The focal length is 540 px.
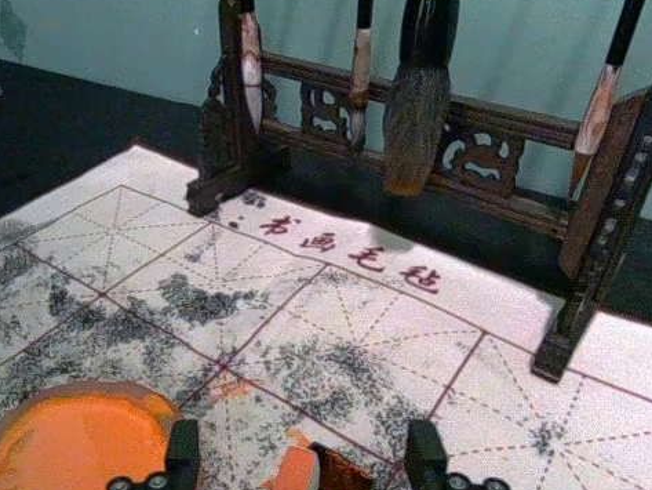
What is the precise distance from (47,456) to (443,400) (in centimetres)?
17.4

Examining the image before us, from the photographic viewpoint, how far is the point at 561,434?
0.797 ft

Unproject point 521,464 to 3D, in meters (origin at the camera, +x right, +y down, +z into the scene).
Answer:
(0.081, 0.092, 0.229)

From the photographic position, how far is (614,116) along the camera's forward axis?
241mm

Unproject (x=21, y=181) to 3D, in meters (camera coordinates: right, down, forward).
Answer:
(-0.254, -0.053, 0.433)

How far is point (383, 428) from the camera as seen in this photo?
24.4cm

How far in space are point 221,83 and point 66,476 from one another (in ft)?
0.850

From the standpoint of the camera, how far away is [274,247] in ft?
1.167

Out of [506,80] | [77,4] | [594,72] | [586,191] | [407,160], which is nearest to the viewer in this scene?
[586,191]

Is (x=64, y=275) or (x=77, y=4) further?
(x=77, y=4)

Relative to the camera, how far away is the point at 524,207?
11.35 inches

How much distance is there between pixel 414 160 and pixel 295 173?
0.167 meters

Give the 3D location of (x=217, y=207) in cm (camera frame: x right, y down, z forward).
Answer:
(-8.0, -2.7, 39.6)

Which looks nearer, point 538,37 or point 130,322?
point 130,322

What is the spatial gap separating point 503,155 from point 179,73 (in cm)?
38.0

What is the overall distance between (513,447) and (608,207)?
11.2 cm

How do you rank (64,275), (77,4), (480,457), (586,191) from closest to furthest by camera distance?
(480,457) → (586,191) → (64,275) → (77,4)

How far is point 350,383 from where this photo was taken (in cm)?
26.5

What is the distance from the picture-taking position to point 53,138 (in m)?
0.501

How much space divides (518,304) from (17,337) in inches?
11.06

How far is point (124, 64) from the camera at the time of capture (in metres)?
0.591

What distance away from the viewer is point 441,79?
265mm

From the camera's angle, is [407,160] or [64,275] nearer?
[407,160]
